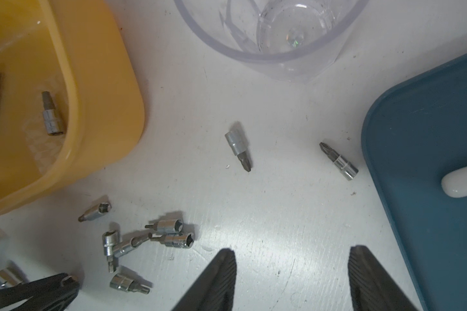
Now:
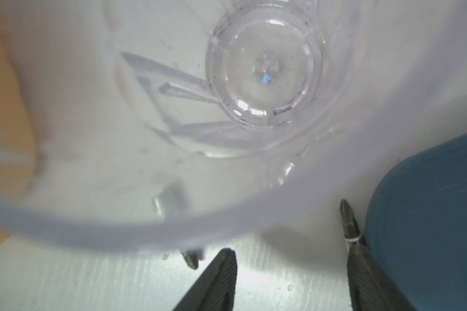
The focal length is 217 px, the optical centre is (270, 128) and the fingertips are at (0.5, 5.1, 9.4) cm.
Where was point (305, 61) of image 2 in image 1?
[321, 31]
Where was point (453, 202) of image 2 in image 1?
[421, 120]
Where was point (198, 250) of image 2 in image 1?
[250, 161]
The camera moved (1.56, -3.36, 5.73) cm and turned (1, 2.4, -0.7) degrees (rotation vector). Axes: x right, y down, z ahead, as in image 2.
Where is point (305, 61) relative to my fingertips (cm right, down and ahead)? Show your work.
In image 1: (321, 31)
Lens distortion: small, but non-square pixels can throw off triangulation
Depth by eye ≈ 11.1 cm
Right of the camera ≈ 1.8 cm
Down from the camera ≈ -3.2 cm
Offset = (right, down, depth) − fingertips = (1.8, -3.2, 11.1) − (0.5, 5.1, 9.4) = (1.3, -8.3, 1.7) cm
Would the fingertips close on that exact spot? no
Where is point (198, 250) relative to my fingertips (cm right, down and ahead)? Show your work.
In image 1: (250, 161)
Lens distortion: small
Corrected for the turn = (250, 161) rotated by (-1, -2.4, 0.7) degrees = (240, 165)
Disparity in y = 165 − 250 = -85 px
Pixels from centre = 165 − 128 = 37 px
Depth = (focal length × move down − pixels from centre × move ahead) / disparity = (217 × (-3.36) − 37 × 5.73) / (-85) = (-729.12 − 212.01) / (-85) = -941.13 / (-85) = 11.1 cm
Right of the camera ≈ -3.7 cm
Down from the camera ≈ 5.9 cm
Offset = (right, down, depth) − fingertips = (-3.7, 5.9, 11.1) − (0.5, 5.1, 9.4) = (-4.2, 0.8, 1.7) cm
Would the fingertips close on that exact spot? maybe
